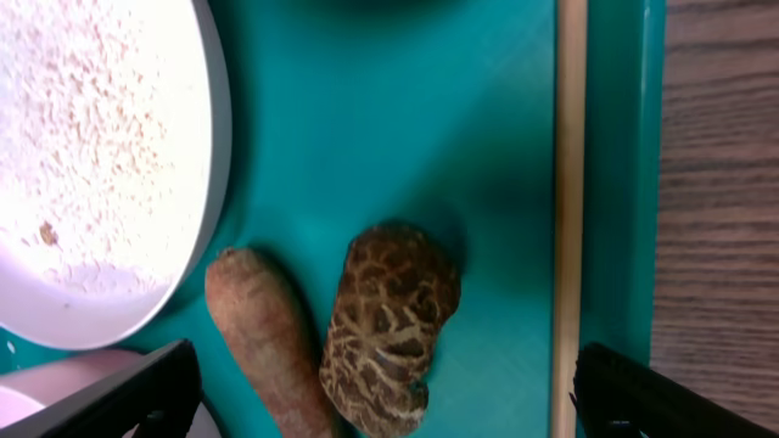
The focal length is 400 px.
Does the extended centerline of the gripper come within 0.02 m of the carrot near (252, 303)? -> no
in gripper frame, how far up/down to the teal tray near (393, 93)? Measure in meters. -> up: 0.055 m
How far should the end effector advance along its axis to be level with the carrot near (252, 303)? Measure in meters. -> 0.028 m
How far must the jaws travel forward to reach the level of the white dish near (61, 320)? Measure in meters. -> 0.063 m
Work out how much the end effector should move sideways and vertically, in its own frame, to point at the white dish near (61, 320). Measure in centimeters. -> left: 14.1 cm / down: 4.0 cm
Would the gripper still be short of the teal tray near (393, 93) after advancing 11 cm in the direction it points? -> no
